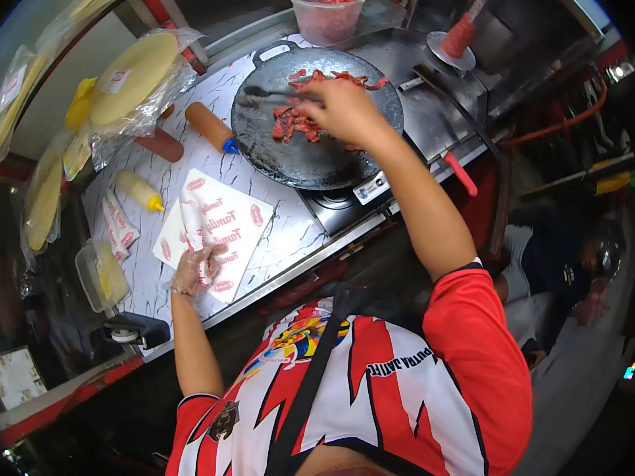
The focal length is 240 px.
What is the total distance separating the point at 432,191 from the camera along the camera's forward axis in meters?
0.291

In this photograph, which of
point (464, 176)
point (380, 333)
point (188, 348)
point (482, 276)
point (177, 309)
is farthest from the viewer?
point (464, 176)

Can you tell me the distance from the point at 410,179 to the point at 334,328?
0.255 metres

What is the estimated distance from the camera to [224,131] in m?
0.505

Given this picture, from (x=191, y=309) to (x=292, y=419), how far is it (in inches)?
14.10

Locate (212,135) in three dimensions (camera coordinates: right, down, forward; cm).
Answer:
(-24.9, -24.8, 50.8)

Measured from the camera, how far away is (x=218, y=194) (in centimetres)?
54.9

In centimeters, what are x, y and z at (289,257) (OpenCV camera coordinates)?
(-6.2, 4.4, 54.8)

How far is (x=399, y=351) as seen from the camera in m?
0.268

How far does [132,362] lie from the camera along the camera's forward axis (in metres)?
0.498

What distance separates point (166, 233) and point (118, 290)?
26.2cm

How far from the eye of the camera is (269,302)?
102.8cm

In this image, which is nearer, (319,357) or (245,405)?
(245,405)

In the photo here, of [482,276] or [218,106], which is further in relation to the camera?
[218,106]

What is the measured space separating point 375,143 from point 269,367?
0.343m

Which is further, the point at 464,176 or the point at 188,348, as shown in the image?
the point at 464,176

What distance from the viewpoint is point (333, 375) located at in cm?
26.2

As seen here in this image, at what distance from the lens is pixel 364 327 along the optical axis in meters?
0.369

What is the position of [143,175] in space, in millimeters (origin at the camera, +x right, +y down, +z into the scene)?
(-496, -181, 554)

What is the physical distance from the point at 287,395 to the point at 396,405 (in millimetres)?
130

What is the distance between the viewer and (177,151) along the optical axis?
1.748 feet

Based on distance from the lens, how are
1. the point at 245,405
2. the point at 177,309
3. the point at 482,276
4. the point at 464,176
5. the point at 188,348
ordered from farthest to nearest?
the point at 464,176, the point at 177,309, the point at 188,348, the point at 482,276, the point at 245,405

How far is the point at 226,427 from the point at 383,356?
0.208m
